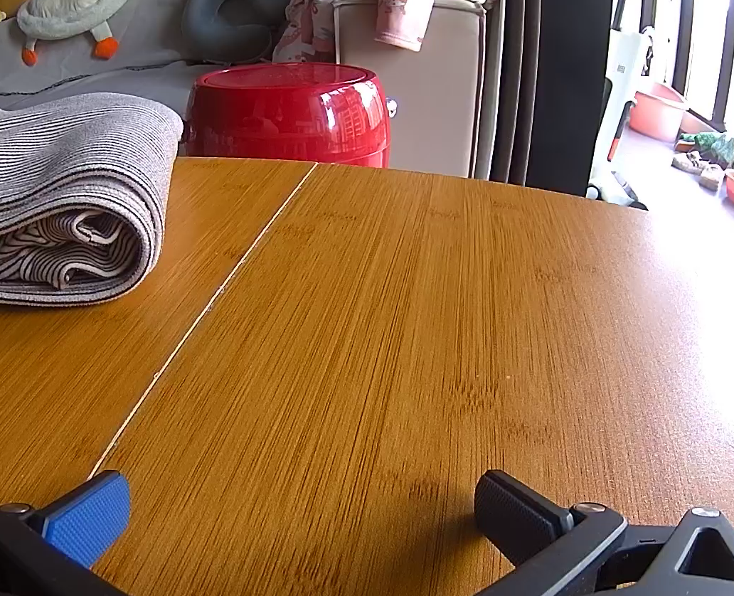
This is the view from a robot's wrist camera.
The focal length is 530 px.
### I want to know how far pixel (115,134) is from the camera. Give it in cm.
25 cm

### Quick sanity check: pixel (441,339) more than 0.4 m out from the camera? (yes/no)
no

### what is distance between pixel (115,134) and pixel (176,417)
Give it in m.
0.17 m

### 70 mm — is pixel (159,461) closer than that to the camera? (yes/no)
no

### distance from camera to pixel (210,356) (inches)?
8 in

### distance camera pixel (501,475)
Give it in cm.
13 cm

